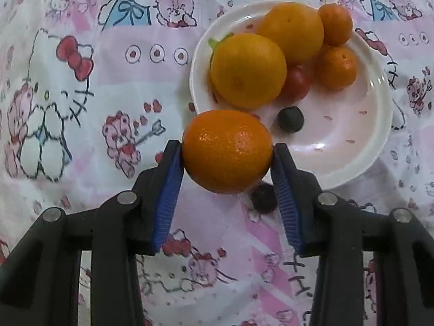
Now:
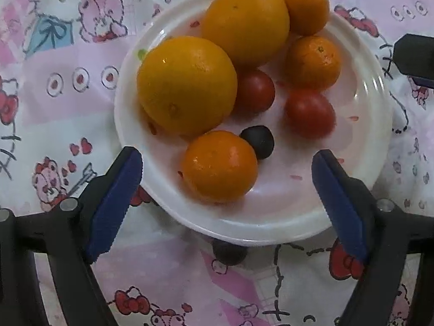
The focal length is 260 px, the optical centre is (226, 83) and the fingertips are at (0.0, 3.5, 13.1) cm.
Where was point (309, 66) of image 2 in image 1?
[334, 69]
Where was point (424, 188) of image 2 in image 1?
[415, 176]
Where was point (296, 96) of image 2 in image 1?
[321, 89]
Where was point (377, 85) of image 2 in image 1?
[383, 91]
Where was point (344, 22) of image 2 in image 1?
[362, 41]
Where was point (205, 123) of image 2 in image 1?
[261, 99]
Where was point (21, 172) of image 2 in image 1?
[91, 122]
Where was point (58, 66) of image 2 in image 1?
[137, 40]
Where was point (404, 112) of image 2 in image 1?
[402, 115]
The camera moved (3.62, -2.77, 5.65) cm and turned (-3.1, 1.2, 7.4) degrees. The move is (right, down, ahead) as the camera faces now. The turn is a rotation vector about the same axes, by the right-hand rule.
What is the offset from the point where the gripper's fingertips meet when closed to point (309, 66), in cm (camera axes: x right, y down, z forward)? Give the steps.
Same point in image 1: (334, 69)
Lens distortion: too large to triangulate
Depth: about 17.8 cm
Right of the camera: about 5.9 cm
Down from the camera: about -1.2 cm
From the fingertips = (right, down, depth) - fingertips = (5.9, -1.2, 17.8) - (0.0, 3.5, 13.1) = (5.9, -4.7, 4.7) cm
Would the fingertips close on that exact spot? no
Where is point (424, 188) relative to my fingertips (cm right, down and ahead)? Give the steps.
Same point in image 1: (415, 176)
Lens distortion: too large to triangulate
Depth: about 15.7 cm
Right of the camera: about 16.7 cm
Down from the camera: about 8.8 cm
From the fingertips = (right, down, depth) - fingertips = (16.7, 8.8, 15.7) - (0.0, 3.5, 13.1) = (16.7, 5.3, 2.6) cm
Would the fingertips close on that exact spot? no
